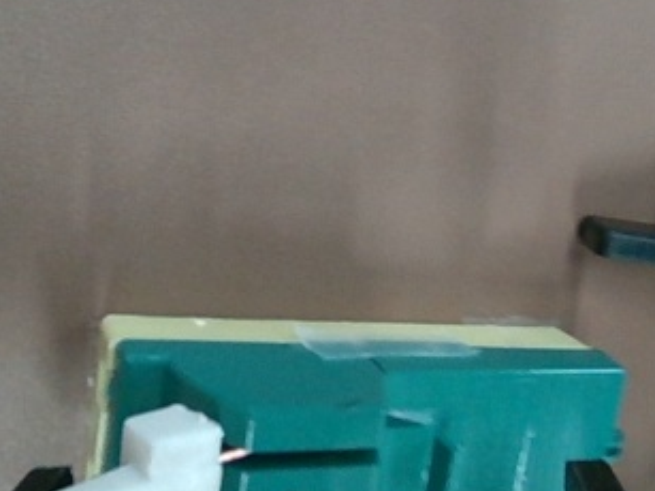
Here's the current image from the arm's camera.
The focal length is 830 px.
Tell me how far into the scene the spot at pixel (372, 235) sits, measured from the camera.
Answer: About 0.199 meters.
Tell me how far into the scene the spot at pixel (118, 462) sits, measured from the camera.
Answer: About 0.164 meters.
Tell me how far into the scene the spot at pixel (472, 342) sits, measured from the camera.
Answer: About 0.197 meters.
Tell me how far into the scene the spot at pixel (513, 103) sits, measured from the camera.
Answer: About 0.204 meters.
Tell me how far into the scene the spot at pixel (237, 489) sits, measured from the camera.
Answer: About 0.149 meters.
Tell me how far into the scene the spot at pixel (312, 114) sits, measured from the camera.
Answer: About 0.186 meters.
